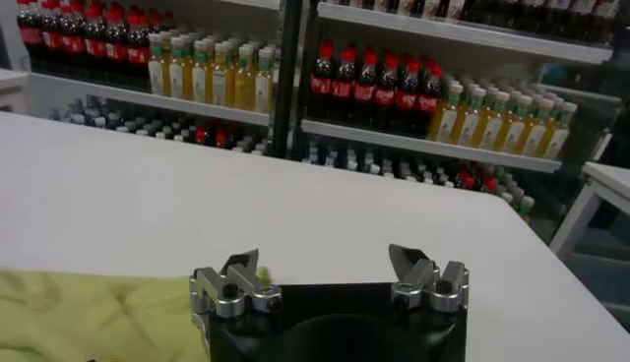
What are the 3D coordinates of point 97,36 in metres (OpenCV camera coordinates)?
(-0.716, -0.481, 1.049)

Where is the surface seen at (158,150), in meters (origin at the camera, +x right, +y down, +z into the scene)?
(-0.284, -0.060, 0.578)

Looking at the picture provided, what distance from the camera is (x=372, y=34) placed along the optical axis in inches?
48.26

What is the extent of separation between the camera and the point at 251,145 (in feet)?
4.122

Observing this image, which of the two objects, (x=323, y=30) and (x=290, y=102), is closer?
(x=290, y=102)

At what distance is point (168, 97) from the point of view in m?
1.092

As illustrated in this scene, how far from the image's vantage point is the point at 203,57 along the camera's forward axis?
1.062m

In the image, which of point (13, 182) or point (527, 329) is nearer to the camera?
point (527, 329)

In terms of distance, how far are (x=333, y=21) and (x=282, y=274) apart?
3.621ft

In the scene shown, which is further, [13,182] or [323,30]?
[323,30]

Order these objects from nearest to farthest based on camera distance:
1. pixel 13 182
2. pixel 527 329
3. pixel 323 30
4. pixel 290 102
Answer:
pixel 527 329, pixel 13 182, pixel 290 102, pixel 323 30

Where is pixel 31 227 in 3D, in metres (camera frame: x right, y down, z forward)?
(-0.326, 0.049, 0.368)

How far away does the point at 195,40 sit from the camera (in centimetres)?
112.6

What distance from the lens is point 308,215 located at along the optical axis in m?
0.475

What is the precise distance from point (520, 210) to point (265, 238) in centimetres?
109.6

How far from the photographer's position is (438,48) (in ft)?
4.078

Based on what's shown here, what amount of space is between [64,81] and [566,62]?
1.737m

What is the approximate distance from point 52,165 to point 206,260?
0.321m

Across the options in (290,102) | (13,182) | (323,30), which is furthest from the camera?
(323,30)

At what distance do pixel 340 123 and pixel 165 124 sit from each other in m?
0.710

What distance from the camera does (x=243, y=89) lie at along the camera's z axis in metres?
1.089

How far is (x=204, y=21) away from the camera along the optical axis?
127.8 centimetres

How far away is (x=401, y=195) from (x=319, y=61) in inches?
24.41
